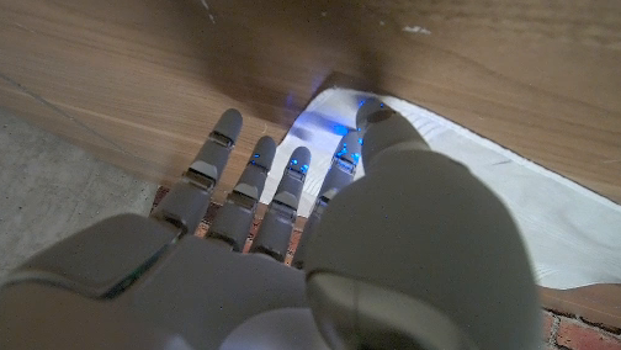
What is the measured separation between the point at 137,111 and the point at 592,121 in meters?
0.318

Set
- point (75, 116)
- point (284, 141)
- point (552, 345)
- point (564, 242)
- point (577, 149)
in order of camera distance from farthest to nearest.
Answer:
point (552, 345) > point (75, 116) > point (564, 242) > point (284, 141) > point (577, 149)

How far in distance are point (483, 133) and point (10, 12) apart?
0.286 m

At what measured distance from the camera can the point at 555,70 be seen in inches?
4.11

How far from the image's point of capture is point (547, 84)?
0.110 metres

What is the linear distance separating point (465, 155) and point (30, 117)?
65.0 centimetres

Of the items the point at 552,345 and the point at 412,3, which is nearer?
the point at 412,3

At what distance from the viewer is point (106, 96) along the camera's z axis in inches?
9.71

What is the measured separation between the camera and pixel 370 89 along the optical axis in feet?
0.453

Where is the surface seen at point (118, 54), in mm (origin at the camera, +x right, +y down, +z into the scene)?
(-125, -72, 172)

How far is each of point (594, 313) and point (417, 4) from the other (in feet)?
2.560

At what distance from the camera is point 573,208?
0.190m

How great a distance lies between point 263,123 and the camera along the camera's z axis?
206 millimetres

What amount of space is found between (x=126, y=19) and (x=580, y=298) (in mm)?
685

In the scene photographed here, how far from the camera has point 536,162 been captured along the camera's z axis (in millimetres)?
157

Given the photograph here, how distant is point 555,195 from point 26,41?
1.220 feet

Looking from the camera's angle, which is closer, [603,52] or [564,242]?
[603,52]

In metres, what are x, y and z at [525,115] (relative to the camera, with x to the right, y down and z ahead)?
(0.091, -0.023, 0.128)

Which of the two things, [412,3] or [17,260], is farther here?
[17,260]

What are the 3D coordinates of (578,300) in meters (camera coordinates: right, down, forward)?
(0.448, 0.197, 0.496)

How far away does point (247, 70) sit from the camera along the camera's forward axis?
15.1cm

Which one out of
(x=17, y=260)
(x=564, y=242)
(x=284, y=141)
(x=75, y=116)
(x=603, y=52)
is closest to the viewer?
(x=603, y=52)

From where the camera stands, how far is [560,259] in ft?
1.006
